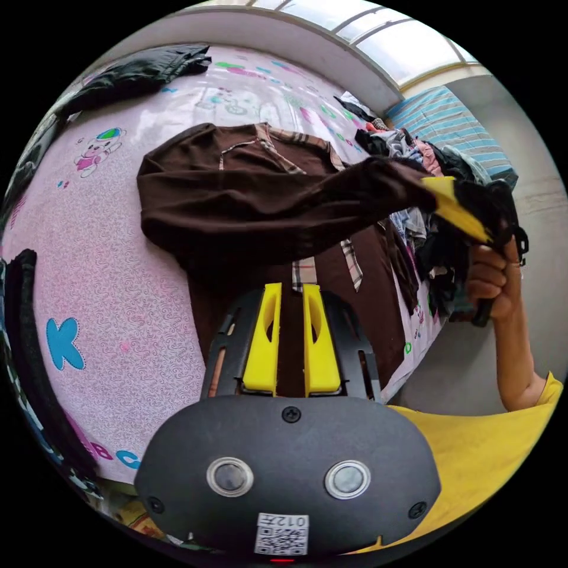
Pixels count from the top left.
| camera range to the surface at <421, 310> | 63.1 cm |
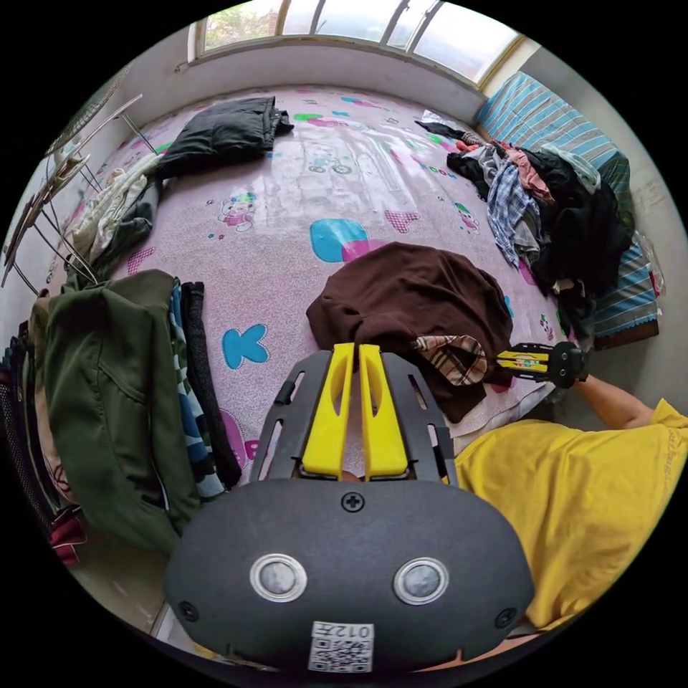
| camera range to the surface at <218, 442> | 28.2 cm |
